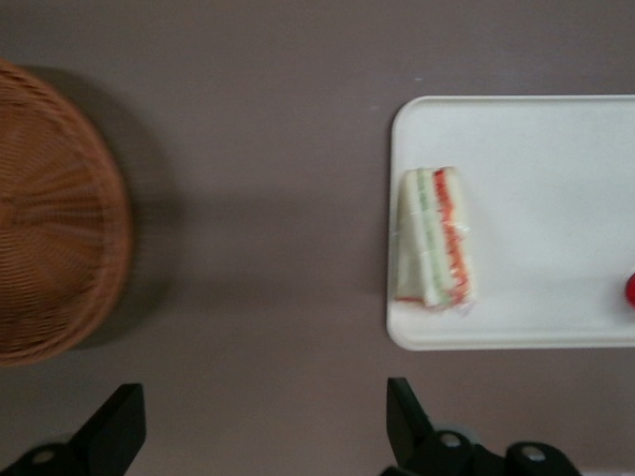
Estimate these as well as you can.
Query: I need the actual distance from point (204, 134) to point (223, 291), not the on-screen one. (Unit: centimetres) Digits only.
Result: 16
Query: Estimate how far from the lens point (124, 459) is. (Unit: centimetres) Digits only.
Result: 13
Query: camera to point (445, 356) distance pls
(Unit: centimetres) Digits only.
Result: 46
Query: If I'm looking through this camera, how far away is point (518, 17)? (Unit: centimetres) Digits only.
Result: 39
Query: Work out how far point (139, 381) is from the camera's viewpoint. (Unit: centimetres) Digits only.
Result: 47
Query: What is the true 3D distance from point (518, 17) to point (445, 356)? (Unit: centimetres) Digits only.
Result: 35
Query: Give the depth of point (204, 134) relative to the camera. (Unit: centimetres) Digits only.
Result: 42
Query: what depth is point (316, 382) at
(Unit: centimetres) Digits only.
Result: 47
